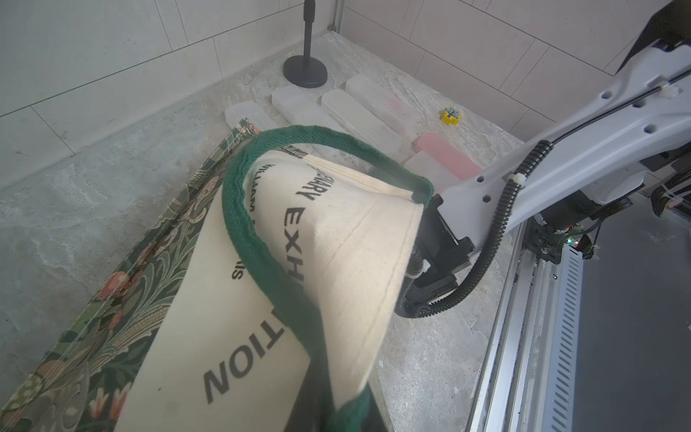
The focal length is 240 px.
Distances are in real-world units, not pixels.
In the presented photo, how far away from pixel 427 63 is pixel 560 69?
319mm

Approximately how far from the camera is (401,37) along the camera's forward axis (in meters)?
0.722

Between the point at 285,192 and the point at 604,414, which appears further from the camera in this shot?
the point at 604,414

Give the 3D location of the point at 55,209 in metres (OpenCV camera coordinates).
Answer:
(-0.410, -0.023, 0.353)

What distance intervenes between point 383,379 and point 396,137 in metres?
0.443

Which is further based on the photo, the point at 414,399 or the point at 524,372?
the point at 524,372

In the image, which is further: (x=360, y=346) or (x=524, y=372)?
(x=524, y=372)

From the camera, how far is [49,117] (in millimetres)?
372

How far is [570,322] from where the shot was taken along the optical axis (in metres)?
0.406

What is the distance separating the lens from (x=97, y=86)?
397mm

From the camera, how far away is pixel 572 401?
344 millimetres

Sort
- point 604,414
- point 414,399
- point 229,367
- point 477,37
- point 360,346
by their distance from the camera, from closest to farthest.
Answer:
1. point 360,346
2. point 229,367
3. point 414,399
4. point 604,414
5. point 477,37

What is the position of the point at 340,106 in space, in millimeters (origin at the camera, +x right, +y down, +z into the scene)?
(9, -257, 561)

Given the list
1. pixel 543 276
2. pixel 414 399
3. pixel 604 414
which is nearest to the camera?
pixel 414 399

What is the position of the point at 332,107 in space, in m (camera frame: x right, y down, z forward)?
(-0.010, -0.252, 0.553)

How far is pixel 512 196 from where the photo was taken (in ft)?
0.608

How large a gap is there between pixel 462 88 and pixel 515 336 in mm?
646

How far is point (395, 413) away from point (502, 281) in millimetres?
279

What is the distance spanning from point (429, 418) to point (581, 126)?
0.331m

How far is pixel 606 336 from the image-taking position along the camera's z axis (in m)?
0.404

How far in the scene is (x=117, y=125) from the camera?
0.446 m

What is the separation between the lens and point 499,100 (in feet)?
2.240
